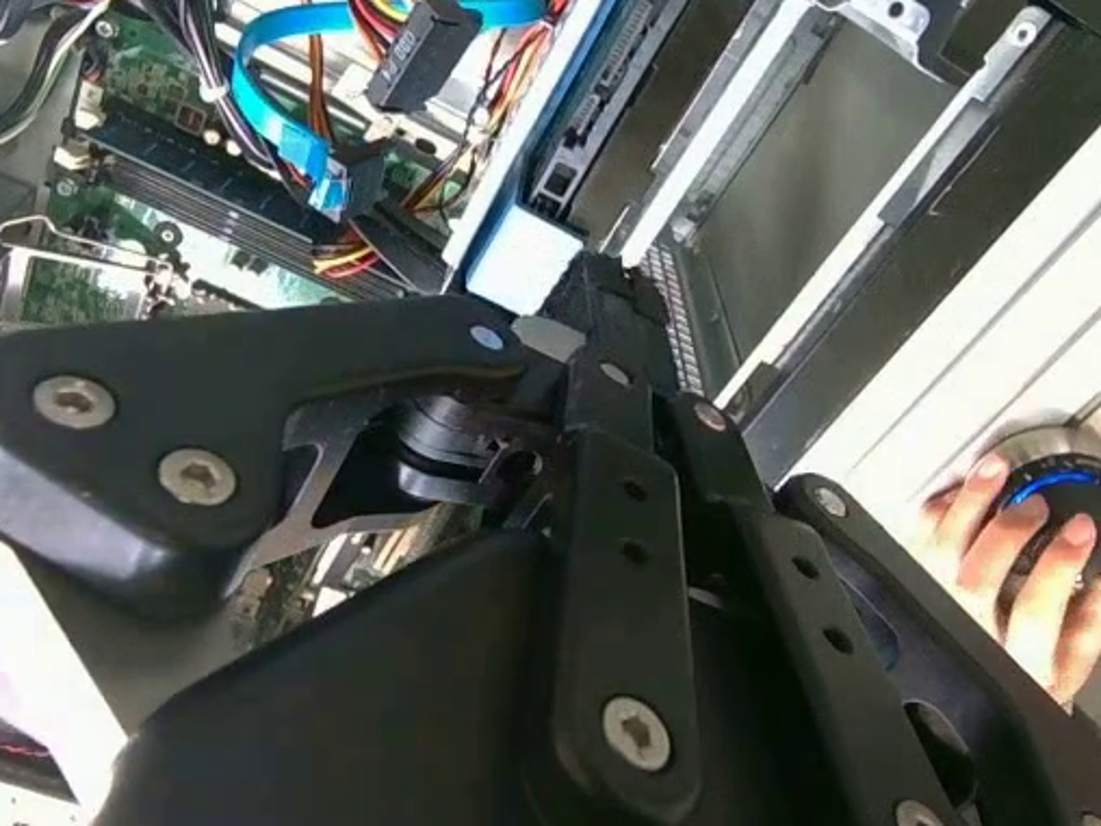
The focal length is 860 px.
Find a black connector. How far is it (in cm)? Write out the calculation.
Pixel: (441, 29)
Endpoints: (391, 112), (456, 2)
Size in the image = √((456 − 391)² + (112 − 2)²) = 128 px
True size ≈ 2.5 cm
Depth = focal length × true size / size in the image = 860 × 2.5 / 128 = 16.8 cm
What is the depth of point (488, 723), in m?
0.066
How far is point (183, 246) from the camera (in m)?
0.369
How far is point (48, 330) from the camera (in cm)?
7.6
